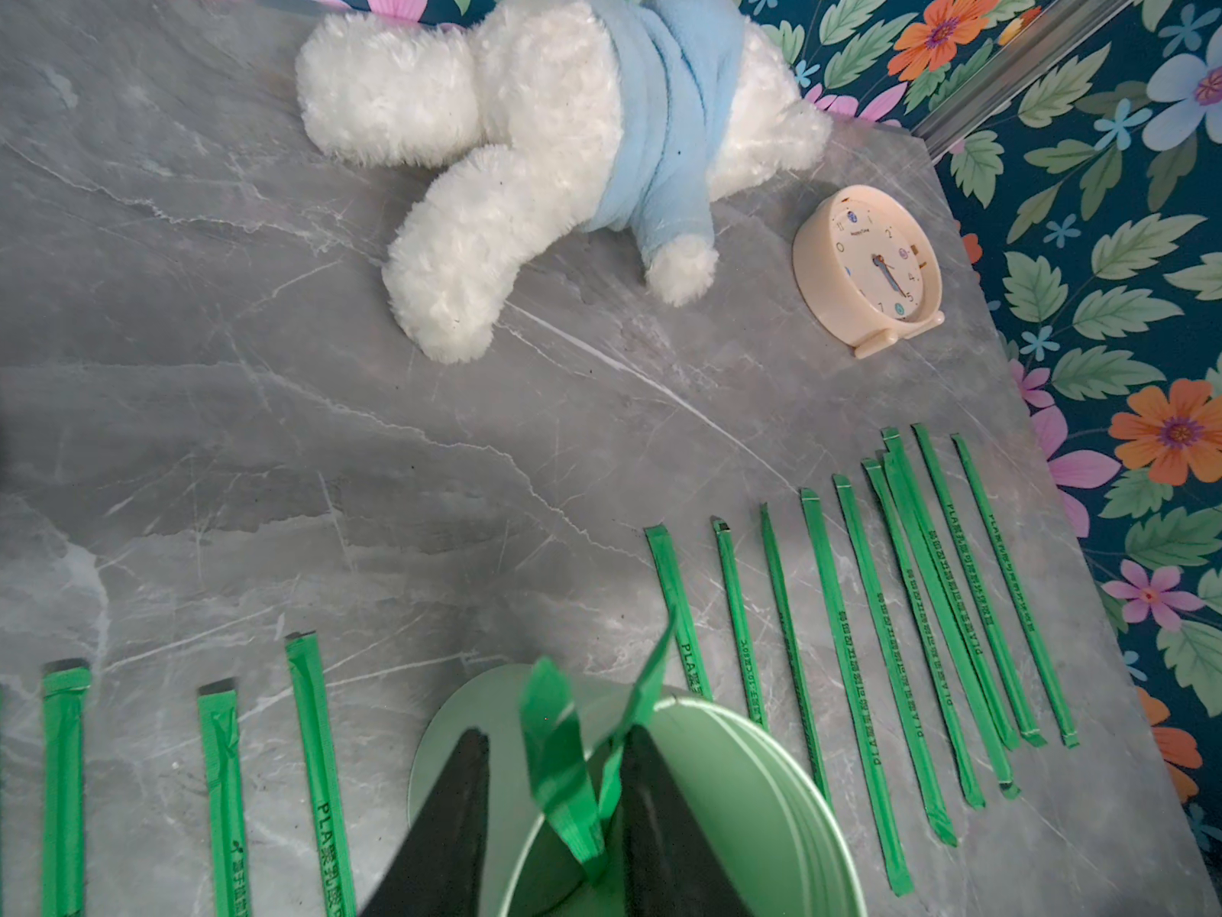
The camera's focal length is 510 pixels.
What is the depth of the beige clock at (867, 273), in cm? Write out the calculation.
True size ≈ 12.5 cm
Edges: (833, 195), (897, 340)
Size in the image = √((897 − 833)² + (340 − 195)²) = 158 px
Depth = focal length × true size / size in the image = 510 × 12.5 / 158 = 40.3 cm
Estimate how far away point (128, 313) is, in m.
0.247
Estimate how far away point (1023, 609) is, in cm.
41.7
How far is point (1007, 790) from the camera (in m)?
0.360
